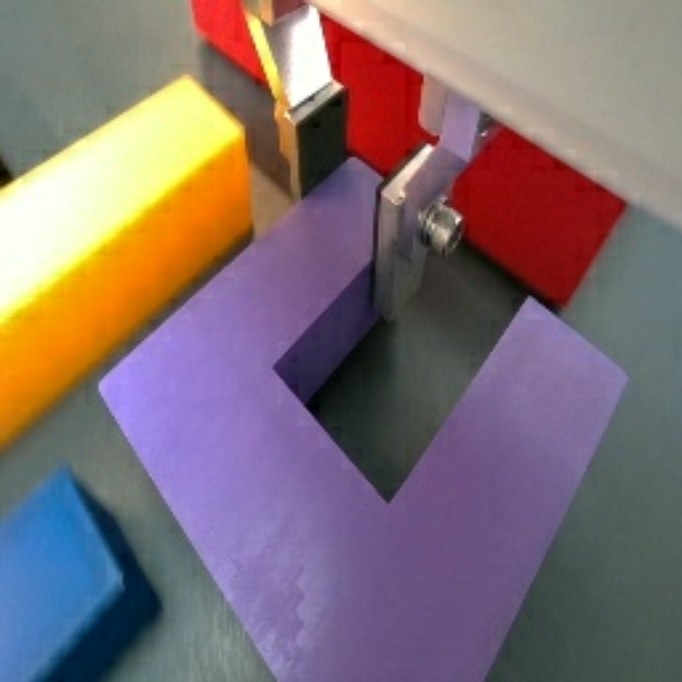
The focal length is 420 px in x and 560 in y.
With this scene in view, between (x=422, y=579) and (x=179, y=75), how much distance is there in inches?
8.95

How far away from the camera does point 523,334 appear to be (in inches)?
5.01

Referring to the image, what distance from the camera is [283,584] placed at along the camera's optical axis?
95mm

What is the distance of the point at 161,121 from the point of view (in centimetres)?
15.4

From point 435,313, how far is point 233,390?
0.087 metres

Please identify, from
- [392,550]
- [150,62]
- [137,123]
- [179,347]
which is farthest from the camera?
[150,62]

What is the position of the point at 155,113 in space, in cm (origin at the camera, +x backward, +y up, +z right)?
(-15.6, 6.4, -6.7)

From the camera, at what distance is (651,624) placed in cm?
12.2

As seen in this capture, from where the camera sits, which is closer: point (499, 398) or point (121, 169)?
point (499, 398)

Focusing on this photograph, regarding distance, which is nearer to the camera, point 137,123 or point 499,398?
point 499,398

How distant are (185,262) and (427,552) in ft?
0.391

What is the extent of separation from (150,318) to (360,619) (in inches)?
4.59

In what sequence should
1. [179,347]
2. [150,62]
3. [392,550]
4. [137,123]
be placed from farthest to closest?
[150,62] > [137,123] > [179,347] > [392,550]

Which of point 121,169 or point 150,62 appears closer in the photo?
point 121,169

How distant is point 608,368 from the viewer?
0.401 ft

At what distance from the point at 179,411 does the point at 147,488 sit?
3.4cm

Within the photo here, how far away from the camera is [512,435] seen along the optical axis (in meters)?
0.112

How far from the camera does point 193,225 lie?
15.6 cm

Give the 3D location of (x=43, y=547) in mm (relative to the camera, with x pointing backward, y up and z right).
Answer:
(-97, -37, -68)

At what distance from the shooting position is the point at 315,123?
0.458 ft

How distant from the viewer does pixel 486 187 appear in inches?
6.31

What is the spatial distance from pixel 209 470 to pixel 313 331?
4.4 centimetres

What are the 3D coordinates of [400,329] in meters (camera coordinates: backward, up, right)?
(-0.163, 0.003, 0.026)
